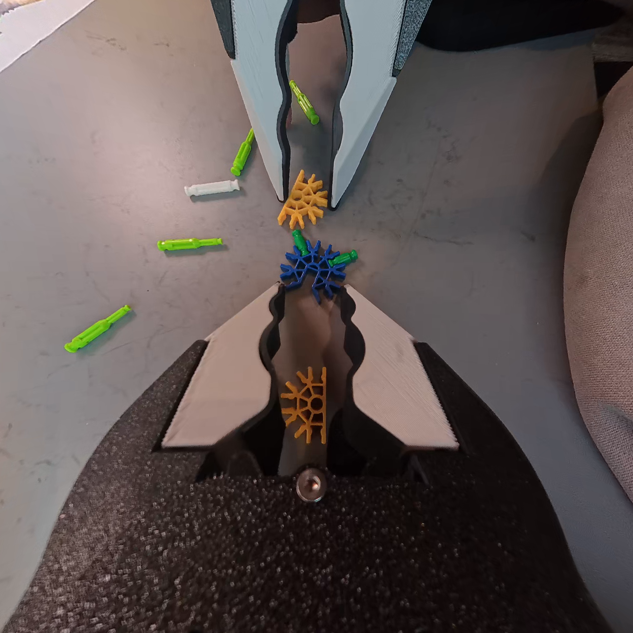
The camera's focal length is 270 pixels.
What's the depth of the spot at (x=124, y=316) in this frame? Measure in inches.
6.0in from the camera.
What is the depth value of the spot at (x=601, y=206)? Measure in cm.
Maybe 12.8cm.
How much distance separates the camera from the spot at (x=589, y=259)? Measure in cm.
The spot at (x=589, y=259) sits about 12.8cm away.
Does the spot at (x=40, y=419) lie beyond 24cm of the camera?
no
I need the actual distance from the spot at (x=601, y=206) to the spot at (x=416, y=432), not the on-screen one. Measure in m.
Around 0.152m, point to point.
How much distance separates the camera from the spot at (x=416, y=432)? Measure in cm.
Roughly 6.6cm.
